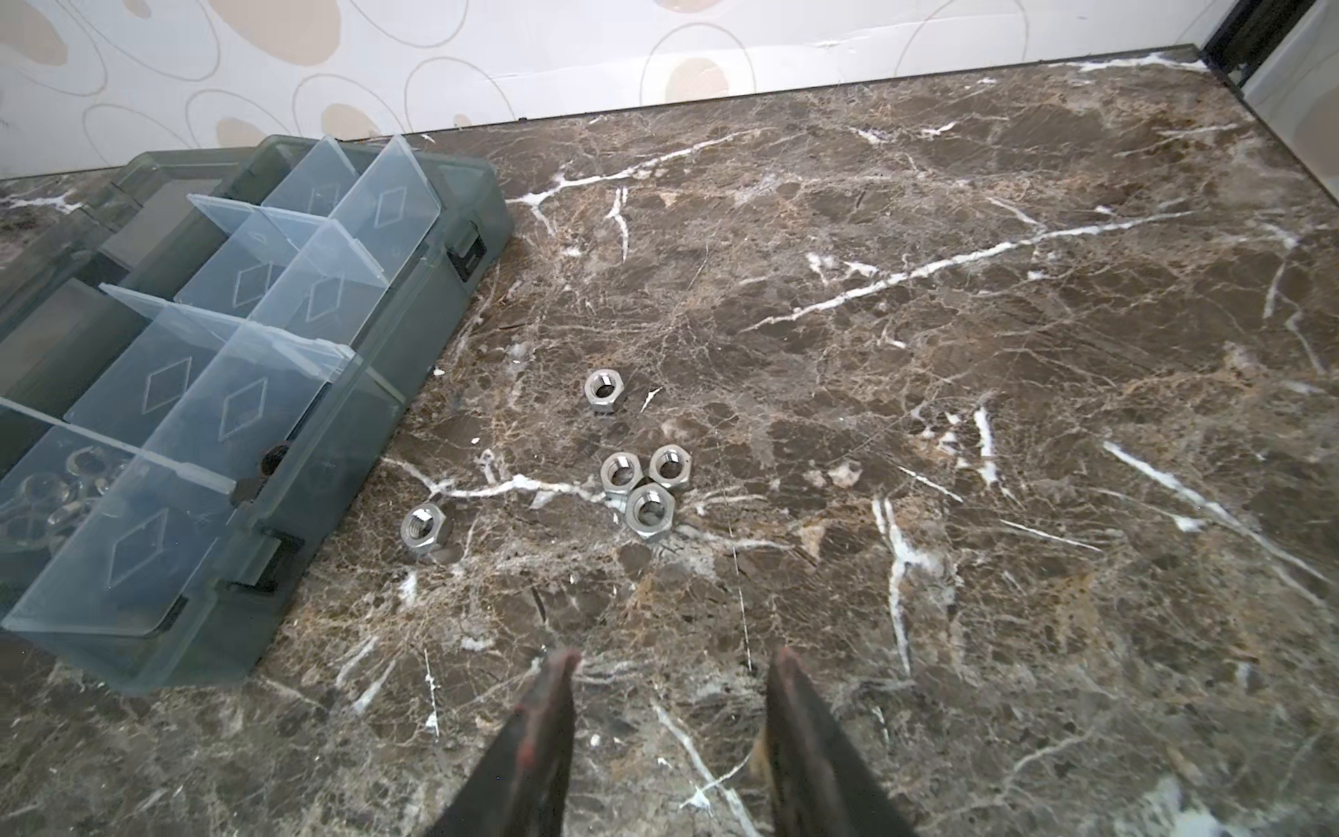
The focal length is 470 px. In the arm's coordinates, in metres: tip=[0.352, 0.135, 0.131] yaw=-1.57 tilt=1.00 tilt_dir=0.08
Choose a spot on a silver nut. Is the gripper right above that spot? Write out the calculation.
Silver nut: at (648, 515)
Going straight down, the gripper lands at: (705, 699)
Offset right in the picture ≈ -0.026 m
Offset up in the picture ≈ 0.075 m
Picture right, in the arm's axes = (cos(yaw), sin(yaw)) = (cos(-1.57), sin(-1.57)) = (0.001, -1.000)
Picture up, in the arm's axes = (-sin(yaw), cos(yaw)) = (1.000, 0.001)
Move = offset right · picture right + offset up · picture up = -0.026 · (0.001, -1.000) + 0.075 · (1.000, 0.001) = (0.075, 0.026) m
Target = tip + move = (0.352, 0.135) + (0.075, 0.026) = (0.427, 0.161) m
Length of the move = √(0.075² + 0.026²) = 0.079 m
Lined up (within 0.02 m)? 0.079 ≥ 0.02, so no
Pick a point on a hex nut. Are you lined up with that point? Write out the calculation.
Hex nut: at (621, 472)
Going straight down, the gripper lands at: (705, 699)
Offset right in the picture ≈ -0.042 m
Offset up in the picture ≈ 0.097 m
Picture right, in the arm's axes = (cos(yaw), sin(yaw)) = (cos(-1.57), sin(-1.57)) = (0.001, -1.000)
Picture up, in the arm's axes = (-sin(yaw), cos(yaw)) = (1.000, 0.001)
Move = offset right · picture right + offset up · picture up = -0.042 · (0.001, -1.000) + 0.097 · (1.000, 0.001) = (0.097, 0.042) m
Target = tip + move = (0.352, 0.135) + (0.097, 0.042) = (0.449, 0.177) m
Length of the move = √(0.097² + 0.042²) = 0.106 m
Lined up (within 0.02 m)? 0.106 ≥ 0.02, so no
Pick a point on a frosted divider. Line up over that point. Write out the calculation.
Frosted divider: at (318, 181)
Going straight down, the gripper lands at: (705, 699)
Offset right in the picture ≈ -0.255 m
Offset up in the picture ≈ 0.286 m
Picture right, in the arm's axes = (cos(yaw), sin(yaw)) = (cos(-1.57), sin(-1.57)) = (0.001, -1.000)
Picture up, in the arm's axes = (-sin(yaw), cos(yaw)) = (1.000, 0.001)
Move = offset right · picture right + offset up · picture up = -0.255 · (0.001, -1.000) + 0.286 · (1.000, 0.001) = (0.286, 0.255) m
Target = tip + move = (0.352, 0.135) + (0.286, 0.255) = (0.638, 0.390) m
Length of the move = √(0.286² + 0.255²) = 0.383 m
Lined up before the move (within 0.02 m)? 0.383 ≥ 0.02, so no
